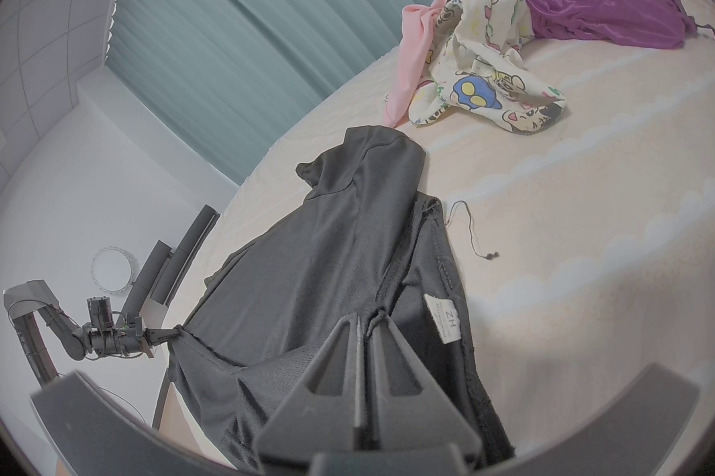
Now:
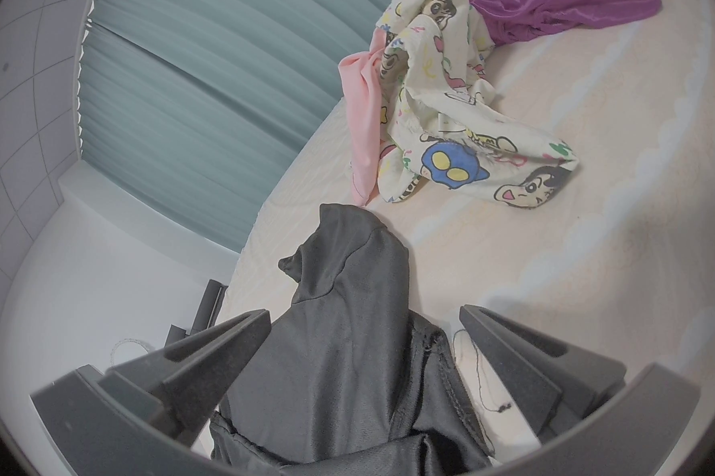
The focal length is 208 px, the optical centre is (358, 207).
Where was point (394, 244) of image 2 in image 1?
[414, 146]
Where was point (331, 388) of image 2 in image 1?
[327, 258]
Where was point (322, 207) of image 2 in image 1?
[349, 130]
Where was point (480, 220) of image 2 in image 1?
[487, 137]
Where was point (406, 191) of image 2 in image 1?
[432, 116]
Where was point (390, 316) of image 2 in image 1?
[402, 189]
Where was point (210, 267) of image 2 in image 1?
[208, 193]
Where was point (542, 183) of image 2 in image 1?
[538, 110]
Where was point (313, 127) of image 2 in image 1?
[346, 77]
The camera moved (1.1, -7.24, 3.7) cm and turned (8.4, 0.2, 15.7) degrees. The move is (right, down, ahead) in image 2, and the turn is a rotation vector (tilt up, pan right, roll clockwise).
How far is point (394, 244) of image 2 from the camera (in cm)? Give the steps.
Match in image 1: (414, 146)
Lens distortion: small
With the camera's turn undone = (414, 146) rotated by (-8.4, -0.2, -15.7) degrees = (397, 166)
Parallax in y = 166 − 244 = -78 px
Pixels from centre = 166 − 207 = -41 px
Depth = (focal length × move down − pixels from centre × move ahead) ÷ parallax = (208 × (-7.24) − (-41) × 3.7) ÷ (-78) = (-1505.92 − (-151.7)) ÷ (-78) = -1354.22 ÷ (-78) = 17.4 cm
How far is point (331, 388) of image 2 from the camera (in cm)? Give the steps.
Match in image 1: (327, 258)
Lens distortion: too large to triangulate
Depth by eye ≈ 13.9 cm
